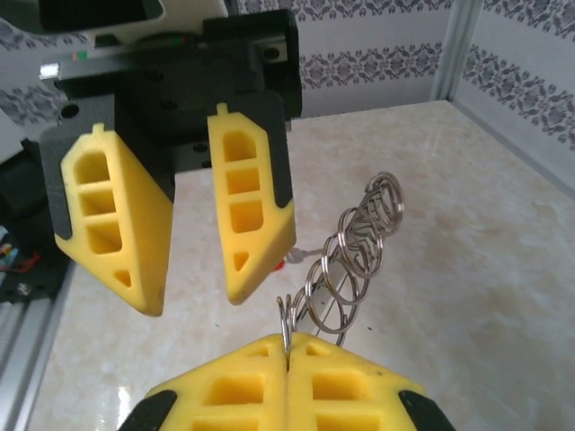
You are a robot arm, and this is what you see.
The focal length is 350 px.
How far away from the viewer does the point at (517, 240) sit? 46.1 cm
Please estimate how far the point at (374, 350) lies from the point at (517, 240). 26.1 cm
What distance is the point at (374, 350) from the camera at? 35.9 cm
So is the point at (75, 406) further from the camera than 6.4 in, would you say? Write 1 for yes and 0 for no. 1
